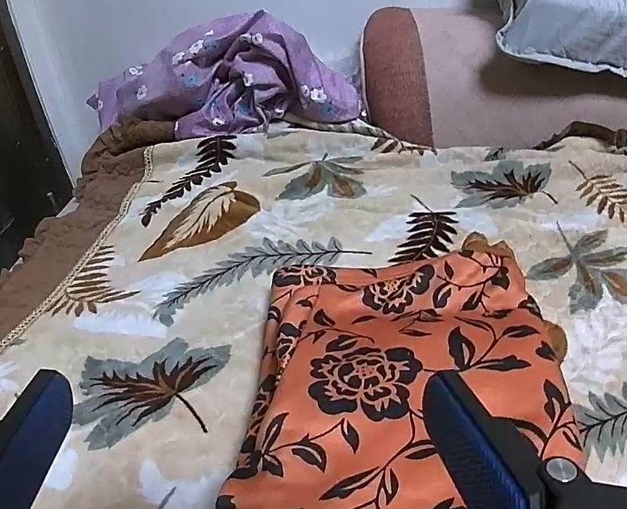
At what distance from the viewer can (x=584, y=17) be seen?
1.782 ft

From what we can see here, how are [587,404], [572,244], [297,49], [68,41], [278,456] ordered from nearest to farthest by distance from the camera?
[278,456], [587,404], [572,244], [297,49], [68,41]

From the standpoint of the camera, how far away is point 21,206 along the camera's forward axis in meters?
0.986

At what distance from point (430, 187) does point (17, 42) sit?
40.72 inches

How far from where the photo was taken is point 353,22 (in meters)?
0.906

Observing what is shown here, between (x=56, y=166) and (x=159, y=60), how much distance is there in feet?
1.934

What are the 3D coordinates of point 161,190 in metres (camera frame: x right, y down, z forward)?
(-0.238, -0.101, 0.689)

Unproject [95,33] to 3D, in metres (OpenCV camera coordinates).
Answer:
(-0.537, -0.568, 0.972)

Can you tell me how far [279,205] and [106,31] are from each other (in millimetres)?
764

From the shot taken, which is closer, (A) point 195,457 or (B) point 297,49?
(A) point 195,457

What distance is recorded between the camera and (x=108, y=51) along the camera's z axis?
3.277 ft

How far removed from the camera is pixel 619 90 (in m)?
0.624

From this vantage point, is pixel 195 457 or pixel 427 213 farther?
pixel 427 213

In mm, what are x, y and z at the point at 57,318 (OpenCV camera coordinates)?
(-298, 77, 475)

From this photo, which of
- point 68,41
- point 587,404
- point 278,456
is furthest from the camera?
point 68,41

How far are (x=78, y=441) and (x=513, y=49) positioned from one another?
0.738 metres

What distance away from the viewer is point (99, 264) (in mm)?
563

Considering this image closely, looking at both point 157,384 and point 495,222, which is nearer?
point 157,384

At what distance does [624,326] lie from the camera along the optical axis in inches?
15.33

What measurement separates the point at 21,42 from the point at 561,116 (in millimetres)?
1213

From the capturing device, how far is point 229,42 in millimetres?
676

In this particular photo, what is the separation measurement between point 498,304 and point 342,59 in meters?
0.751

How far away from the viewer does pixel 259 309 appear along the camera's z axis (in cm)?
45.3
